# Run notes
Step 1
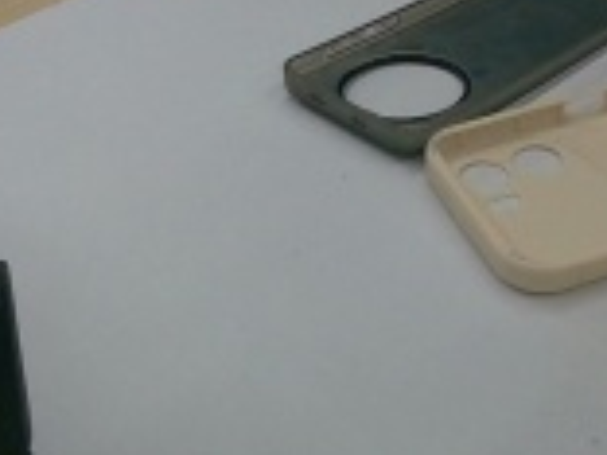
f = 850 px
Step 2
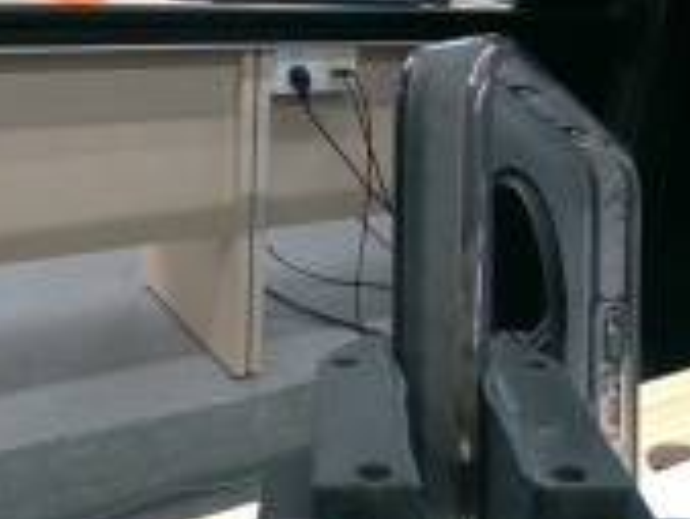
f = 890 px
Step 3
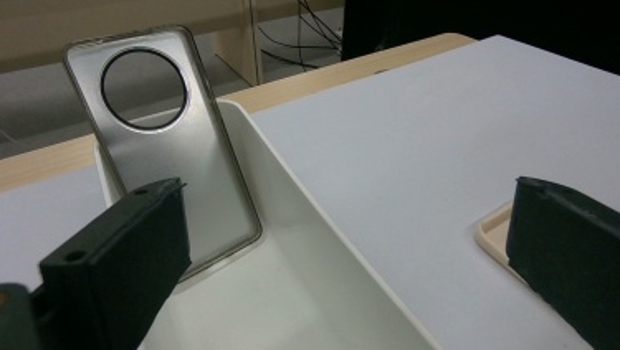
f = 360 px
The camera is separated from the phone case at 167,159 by 9.5 in.
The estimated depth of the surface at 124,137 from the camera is 8.9 in.
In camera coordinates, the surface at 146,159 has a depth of 9.2 in.
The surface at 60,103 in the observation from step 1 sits 14.8 in from the camera.
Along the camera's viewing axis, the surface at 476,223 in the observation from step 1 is 10.5 in out.
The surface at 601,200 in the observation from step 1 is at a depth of 11.0 in.
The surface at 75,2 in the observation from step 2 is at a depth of 45.3 in.
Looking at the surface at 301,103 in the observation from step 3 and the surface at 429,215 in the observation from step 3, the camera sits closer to the surface at 429,215 in the observation from step 3.
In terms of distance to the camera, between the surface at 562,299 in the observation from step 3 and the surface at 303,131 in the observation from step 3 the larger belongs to the surface at 303,131 in the observation from step 3.
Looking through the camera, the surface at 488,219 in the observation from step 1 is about 10.8 in away.
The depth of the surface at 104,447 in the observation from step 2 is 62.4 in.
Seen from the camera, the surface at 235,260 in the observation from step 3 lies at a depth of 10.5 in.
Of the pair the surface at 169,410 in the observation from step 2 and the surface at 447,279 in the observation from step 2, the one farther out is the surface at 169,410 in the observation from step 2.
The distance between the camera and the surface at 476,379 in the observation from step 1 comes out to 9.1 in.
